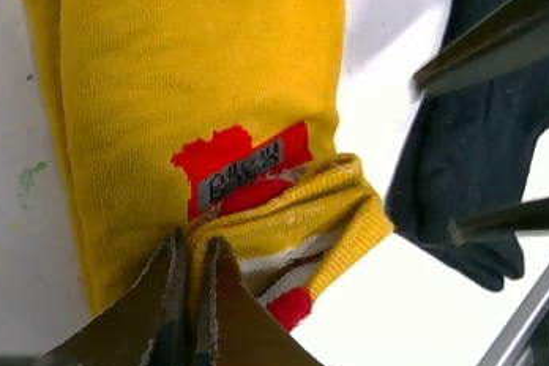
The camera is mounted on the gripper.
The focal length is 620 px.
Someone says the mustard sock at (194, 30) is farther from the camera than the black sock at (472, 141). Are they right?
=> No
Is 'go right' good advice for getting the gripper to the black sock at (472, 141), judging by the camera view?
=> Yes
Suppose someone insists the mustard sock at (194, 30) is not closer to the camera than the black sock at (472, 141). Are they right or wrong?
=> Wrong
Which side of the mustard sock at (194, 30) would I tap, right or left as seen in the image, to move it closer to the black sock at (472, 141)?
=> Left
